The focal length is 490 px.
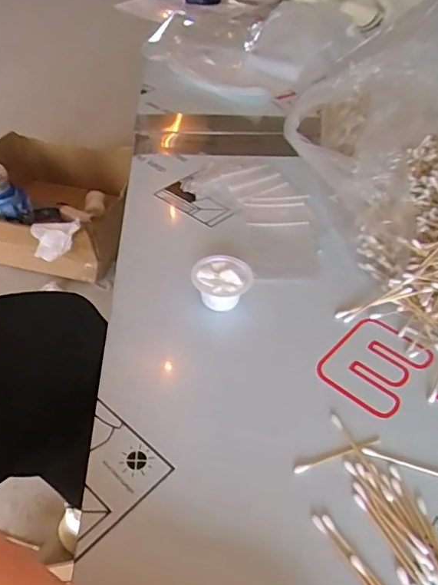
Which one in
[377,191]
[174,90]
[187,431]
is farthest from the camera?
[174,90]

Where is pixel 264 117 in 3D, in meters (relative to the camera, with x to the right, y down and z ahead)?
(0.066, -0.257, 0.735)

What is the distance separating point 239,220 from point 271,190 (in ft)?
0.201

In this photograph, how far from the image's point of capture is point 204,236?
532 millimetres

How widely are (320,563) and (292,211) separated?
0.362m

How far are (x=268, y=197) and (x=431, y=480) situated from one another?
0.342m

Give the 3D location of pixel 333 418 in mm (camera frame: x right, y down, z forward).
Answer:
(85, 94, 367)

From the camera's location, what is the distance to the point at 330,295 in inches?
18.36

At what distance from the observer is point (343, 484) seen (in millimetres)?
333

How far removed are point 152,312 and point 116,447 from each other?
0.450 feet

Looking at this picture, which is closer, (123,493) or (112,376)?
(123,493)

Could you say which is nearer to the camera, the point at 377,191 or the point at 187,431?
the point at 187,431

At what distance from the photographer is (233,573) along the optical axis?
0.953ft

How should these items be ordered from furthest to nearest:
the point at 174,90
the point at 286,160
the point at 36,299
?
the point at 174,90
the point at 286,160
the point at 36,299

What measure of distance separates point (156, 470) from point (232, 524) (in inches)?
2.47

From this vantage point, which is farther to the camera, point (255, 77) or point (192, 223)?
point (255, 77)

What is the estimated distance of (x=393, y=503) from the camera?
322 millimetres

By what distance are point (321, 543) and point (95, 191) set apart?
3.735ft

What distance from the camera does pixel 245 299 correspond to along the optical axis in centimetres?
45.4

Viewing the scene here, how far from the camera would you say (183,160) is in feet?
2.088

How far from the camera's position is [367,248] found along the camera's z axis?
1.629 ft

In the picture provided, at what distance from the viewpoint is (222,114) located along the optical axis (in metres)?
0.754

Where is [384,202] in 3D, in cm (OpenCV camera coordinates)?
(16.9, -9.2, 51.0)
